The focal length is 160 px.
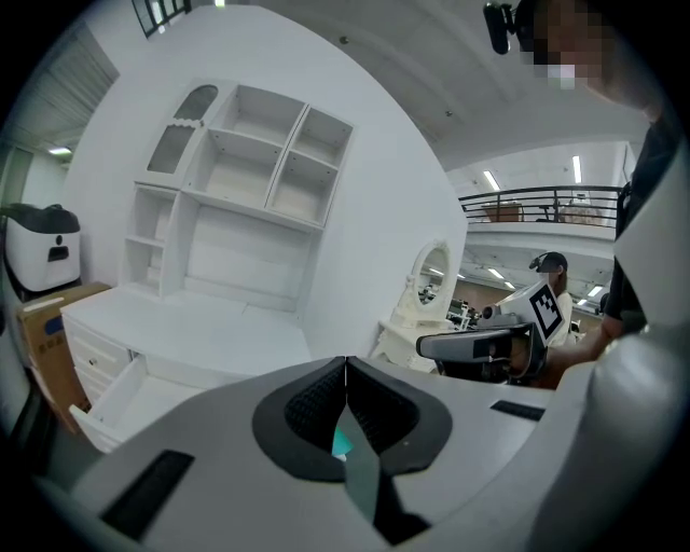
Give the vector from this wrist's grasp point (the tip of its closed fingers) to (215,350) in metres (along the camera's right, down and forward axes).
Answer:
(-0.420, 0.186, 0.307)

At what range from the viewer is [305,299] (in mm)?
838

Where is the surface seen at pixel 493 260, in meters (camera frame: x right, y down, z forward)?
(4.506, -0.489, 3.888)

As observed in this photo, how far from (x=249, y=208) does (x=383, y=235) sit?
90.2 cm

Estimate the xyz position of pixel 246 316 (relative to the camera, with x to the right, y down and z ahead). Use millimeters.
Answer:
(-483, 199, 731)

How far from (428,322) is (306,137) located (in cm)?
179.7

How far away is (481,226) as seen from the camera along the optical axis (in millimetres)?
3054

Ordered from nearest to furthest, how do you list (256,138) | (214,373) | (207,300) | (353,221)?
(214,373) → (256,138) → (207,300) → (353,221)

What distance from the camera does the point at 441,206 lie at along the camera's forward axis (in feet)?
4.679

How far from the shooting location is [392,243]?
1.236 metres

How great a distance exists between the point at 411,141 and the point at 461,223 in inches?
42.71

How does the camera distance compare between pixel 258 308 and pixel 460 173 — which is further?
pixel 460 173

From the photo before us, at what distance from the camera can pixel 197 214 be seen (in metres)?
0.700

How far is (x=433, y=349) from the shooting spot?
0.467 ft

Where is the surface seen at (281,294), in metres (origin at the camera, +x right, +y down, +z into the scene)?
(-0.376, 0.112, 0.957)

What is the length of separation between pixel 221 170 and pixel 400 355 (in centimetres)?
165.3

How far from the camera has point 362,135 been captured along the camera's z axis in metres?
0.975

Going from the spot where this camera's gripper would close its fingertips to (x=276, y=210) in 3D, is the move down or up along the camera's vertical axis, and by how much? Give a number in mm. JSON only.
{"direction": "up", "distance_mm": 346}

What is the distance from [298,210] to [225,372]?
0.873 m

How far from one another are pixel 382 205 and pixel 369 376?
4.070 feet

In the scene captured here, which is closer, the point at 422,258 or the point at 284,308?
the point at 284,308

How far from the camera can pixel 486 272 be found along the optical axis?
432.0 cm

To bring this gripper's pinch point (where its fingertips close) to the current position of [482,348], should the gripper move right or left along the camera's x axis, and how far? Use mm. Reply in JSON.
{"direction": "right", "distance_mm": 126}

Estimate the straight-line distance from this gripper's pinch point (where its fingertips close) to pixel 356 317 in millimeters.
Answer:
1128

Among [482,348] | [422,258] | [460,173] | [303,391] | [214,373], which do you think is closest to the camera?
[303,391]

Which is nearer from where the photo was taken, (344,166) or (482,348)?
(482,348)

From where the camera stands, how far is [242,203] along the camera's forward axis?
0.605m
